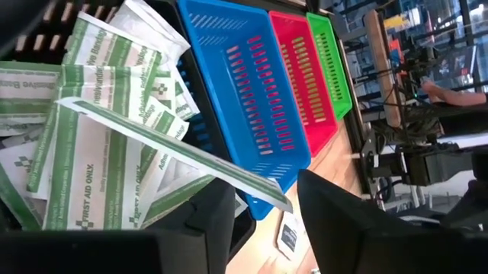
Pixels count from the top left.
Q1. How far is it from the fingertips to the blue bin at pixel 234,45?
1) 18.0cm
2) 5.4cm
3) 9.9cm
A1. 1

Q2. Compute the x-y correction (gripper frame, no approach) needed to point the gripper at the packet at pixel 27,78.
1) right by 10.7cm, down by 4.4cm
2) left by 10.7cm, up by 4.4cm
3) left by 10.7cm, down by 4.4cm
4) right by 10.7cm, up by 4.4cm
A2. 2

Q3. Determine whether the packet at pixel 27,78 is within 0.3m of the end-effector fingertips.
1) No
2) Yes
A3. 2

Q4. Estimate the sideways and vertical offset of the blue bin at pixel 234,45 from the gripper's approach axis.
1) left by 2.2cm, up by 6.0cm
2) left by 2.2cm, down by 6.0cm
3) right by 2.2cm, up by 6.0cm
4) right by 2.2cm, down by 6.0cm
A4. 1

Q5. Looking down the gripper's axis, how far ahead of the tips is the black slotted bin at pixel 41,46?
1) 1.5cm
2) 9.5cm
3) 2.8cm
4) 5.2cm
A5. 3

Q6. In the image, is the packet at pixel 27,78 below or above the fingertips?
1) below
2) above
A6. 2

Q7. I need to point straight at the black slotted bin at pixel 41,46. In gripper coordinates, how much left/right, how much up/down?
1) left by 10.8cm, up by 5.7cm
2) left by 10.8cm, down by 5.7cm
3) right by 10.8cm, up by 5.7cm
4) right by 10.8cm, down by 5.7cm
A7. 1

